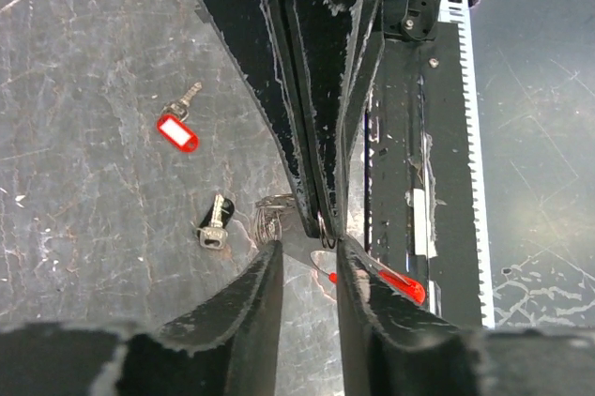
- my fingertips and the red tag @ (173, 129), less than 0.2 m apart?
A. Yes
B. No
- B
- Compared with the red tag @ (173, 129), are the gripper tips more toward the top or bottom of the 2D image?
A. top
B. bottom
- B
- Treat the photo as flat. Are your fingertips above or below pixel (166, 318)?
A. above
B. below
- A
